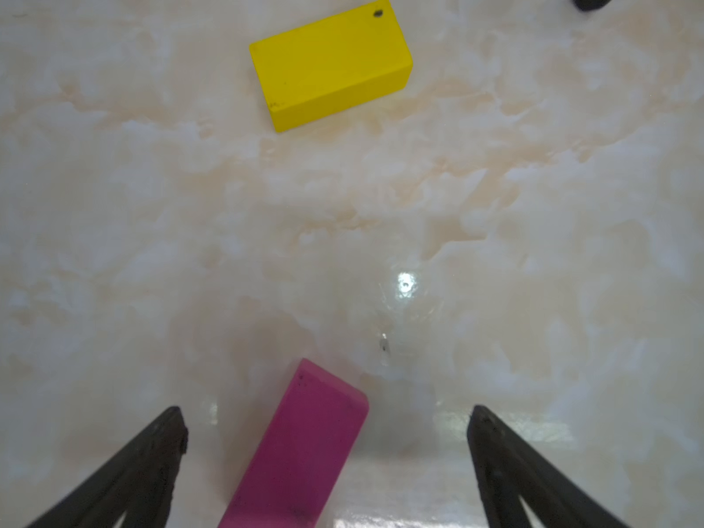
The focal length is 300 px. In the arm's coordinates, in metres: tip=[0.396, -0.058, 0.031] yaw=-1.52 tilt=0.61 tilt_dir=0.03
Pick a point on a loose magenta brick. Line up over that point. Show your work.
Loose magenta brick: pixel (302, 450)
Where the gripper would land: (328, 415)
Error right in the picture ≈ -0.009 m
Error up in the picture ≈ -0.011 m
Picture right, in the arm's axes = (cos(yaw), sin(yaw)) = (cos(-1.52), sin(-1.52)) = (0.051, -0.999)
Picture up, in the arm's axes = (-sin(yaw), cos(yaw)) = (0.999, 0.051)
Move = error right · picture right + error up · picture up = -0.009 · (0.051, -0.999) + (-0.011) · (0.999, 0.051) = (-0.011, 0.008) m
Goal = tip + move = (0.396, -0.058) + (-0.011, 0.008) = (0.385, -0.050) m
Length of the move = √((-0.011)² + 0.008²) = 0.014 m
Lined up before moving (within 0.02 m)? 0.014 < 0.02, so yes
